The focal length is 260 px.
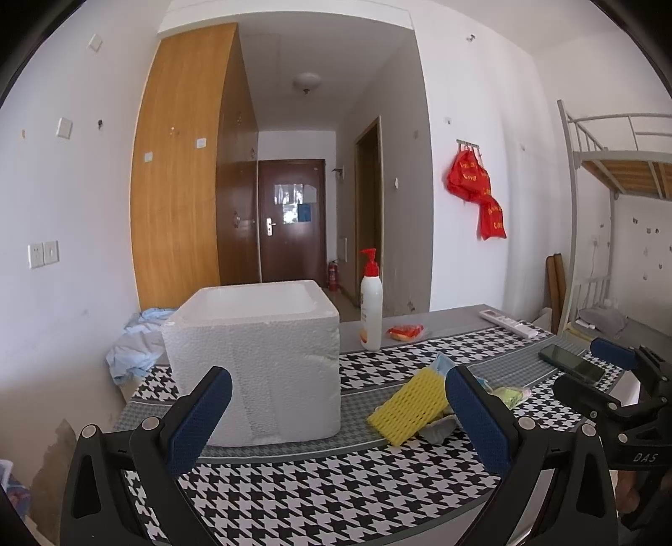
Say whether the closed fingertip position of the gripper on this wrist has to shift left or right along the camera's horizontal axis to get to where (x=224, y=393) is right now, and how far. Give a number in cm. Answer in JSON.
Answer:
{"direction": "left", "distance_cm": 4.8}

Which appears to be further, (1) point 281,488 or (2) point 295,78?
(2) point 295,78

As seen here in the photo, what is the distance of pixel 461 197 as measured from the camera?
56.36 inches

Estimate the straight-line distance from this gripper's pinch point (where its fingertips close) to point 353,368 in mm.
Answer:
332

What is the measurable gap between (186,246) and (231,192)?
62.9 centimetres

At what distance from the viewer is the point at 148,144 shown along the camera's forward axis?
1.056 meters

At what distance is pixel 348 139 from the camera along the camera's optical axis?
9.774 ft

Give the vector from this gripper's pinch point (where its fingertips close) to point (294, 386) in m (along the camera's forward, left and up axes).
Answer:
(0.119, 0.045, -0.061)

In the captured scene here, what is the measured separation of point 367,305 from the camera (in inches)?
19.25

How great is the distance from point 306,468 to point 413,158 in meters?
1.827

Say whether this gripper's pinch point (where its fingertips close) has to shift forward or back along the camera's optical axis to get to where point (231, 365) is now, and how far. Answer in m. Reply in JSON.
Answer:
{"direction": "forward", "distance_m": 0.097}

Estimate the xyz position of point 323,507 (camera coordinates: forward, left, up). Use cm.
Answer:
(18.4, 1.4, -20.5)

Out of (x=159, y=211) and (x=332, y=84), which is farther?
(x=332, y=84)

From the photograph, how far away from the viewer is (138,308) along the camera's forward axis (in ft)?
4.141

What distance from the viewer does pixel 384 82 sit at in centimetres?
175.1

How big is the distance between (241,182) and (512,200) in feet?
7.551

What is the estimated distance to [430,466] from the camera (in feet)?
0.738

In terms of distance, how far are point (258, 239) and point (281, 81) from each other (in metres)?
2.310

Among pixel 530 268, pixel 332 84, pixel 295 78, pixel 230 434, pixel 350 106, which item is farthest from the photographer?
pixel 350 106

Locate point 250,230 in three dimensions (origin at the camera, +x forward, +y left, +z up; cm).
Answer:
(287.8, 103.6, 72.7)

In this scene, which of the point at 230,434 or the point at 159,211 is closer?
the point at 230,434

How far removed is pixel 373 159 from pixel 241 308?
2832 millimetres

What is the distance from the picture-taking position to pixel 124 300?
1101 mm

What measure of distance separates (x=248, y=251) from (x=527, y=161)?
286.7 cm

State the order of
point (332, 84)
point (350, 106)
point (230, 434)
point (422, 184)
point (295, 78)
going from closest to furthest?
point (230, 434), point (422, 184), point (295, 78), point (332, 84), point (350, 106)

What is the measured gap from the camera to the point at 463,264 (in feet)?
5.154

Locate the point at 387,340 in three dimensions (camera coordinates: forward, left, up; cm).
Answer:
(54.8, -10.7, -10.5)
